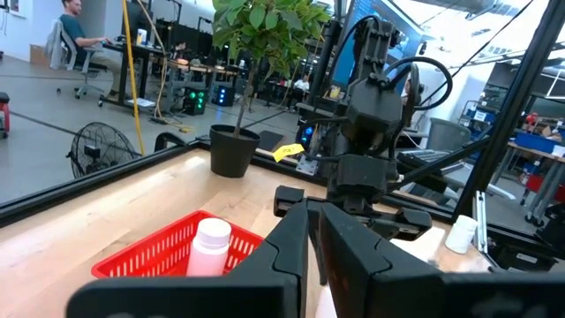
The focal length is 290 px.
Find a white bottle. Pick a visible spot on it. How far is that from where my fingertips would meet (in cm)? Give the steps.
Where the fingertips would meet: at (311, 212), depth: about 11.0 cm
White bottle: at (210, 242), depth: about 29.8 cm
Forward = object depth - fingertip depth = 29.8 - 11.0 = 18.8 cm
Right of the fingertips: about -8.8 cm
Down from the fingertips: about 6.5 cm
Total distance = sqrt(forward^2 + right^2 + down^2) = sqrt(18.8^2 + (-8.8)^2 + 6.5^2) = 21.8 cm
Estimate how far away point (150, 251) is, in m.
0.31
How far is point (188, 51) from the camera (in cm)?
391.2
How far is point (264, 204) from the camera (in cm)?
58.1
